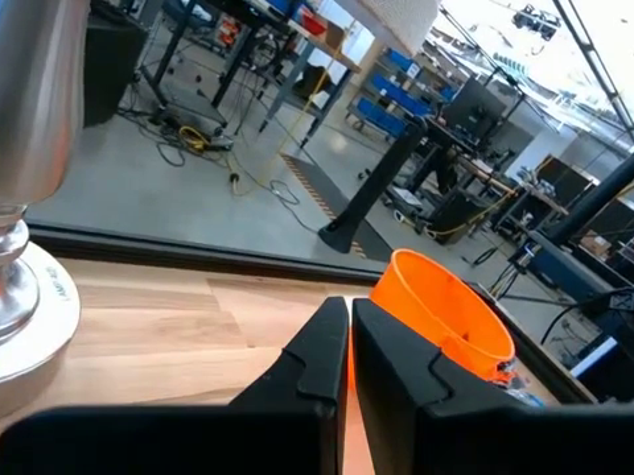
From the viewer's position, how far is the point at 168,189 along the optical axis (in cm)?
228.4

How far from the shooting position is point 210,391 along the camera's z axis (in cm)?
31.0

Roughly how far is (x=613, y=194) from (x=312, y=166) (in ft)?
10.562

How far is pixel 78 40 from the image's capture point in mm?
175

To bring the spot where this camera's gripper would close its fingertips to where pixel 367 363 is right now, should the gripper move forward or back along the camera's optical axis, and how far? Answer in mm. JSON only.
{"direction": "back", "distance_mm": 24}

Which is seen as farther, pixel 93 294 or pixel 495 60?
pixel 495 60

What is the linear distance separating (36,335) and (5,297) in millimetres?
26

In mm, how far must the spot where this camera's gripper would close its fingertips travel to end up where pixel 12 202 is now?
170

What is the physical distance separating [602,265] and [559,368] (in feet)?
1.845

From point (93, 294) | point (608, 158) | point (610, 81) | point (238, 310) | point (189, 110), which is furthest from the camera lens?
point (608, 158)

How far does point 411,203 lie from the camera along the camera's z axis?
14.318ft

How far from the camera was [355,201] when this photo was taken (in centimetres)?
286.7

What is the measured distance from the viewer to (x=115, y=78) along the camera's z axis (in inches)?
88.47

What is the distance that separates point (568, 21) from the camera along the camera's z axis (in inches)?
161.83

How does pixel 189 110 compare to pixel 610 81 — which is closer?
pixel 189 110

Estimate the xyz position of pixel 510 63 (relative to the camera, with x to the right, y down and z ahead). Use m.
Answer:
(2.085, -1.874, 4.632)

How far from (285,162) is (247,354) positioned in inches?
138.16

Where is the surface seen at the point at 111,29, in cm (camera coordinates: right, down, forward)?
(-93.3, -94.3, 192.0)

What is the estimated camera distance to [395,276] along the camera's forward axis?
388 millimetres

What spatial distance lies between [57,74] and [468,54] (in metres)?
5.282

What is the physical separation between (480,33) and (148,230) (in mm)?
4334

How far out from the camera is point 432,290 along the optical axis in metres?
0.483

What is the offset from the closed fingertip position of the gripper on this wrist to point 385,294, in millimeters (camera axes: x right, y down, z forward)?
(54, 33, 287)

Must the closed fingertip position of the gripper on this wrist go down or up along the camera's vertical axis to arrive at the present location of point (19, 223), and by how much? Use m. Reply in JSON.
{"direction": "up", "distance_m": 0.027}

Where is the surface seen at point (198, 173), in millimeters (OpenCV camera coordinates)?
(-736, -397, 2651)

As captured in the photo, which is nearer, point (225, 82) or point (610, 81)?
point (225, 82)

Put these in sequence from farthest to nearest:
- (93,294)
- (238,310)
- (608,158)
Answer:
1. (608,158)
2. (238,310)
3. (93,294)
